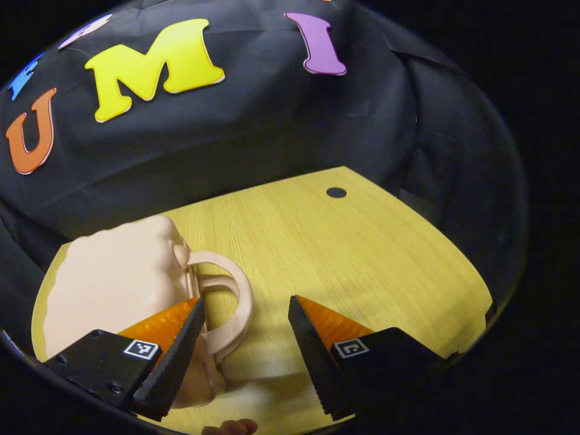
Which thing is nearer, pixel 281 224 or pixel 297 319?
pixel 297 319

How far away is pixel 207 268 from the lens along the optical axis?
1.025 feet

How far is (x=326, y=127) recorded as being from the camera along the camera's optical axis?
0.532 m

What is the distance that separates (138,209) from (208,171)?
0.255 m

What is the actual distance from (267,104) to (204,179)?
0.289 meters

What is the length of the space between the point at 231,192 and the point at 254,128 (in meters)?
0.221

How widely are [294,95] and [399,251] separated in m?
0.490

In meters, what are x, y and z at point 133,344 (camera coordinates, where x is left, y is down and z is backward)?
(0.071, 0.072, -0.050)

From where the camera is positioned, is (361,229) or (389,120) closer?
(361,229)

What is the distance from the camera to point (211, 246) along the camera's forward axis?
0.363 meters

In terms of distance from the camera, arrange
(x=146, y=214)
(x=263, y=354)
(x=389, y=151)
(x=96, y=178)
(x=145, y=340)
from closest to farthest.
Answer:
(x=145, y=340) < (x=263, y=354) < (x=96, y=178) < (x=146, y=214) < (x=389, y=151)

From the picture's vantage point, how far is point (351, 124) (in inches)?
20.82

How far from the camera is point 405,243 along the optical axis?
34.6 cm

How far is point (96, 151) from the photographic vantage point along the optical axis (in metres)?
0.281

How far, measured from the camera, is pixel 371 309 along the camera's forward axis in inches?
9.50

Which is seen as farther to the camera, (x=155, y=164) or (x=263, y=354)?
(x=155, y=164)

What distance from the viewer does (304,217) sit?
0.432 metres

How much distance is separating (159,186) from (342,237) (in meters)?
0.483

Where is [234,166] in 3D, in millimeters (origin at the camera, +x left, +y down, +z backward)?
(148, -160, -495)

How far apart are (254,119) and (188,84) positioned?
0.199m

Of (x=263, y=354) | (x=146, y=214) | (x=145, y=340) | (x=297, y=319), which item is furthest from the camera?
(x=146, y=214)

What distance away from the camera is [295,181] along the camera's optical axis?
58.3 cm

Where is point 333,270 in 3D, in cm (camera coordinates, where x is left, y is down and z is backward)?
(-7.5, 9.8, -30.8)
